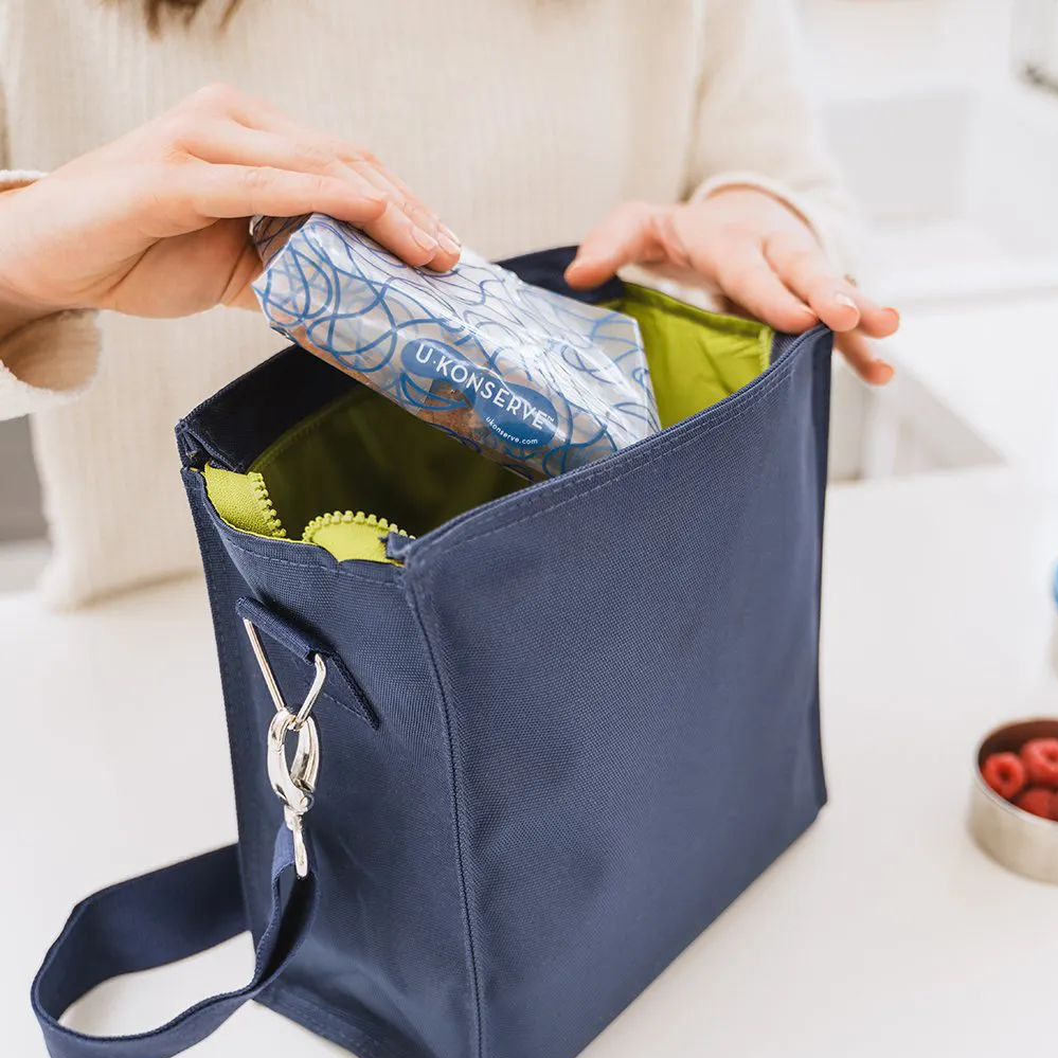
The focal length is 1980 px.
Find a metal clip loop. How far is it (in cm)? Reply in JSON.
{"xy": [304, 751], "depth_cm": 77.2}
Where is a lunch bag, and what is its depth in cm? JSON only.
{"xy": [489, 713], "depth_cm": 74.2}
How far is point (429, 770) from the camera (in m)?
0.753
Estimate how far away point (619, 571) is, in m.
0.771
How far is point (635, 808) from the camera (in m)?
0.819
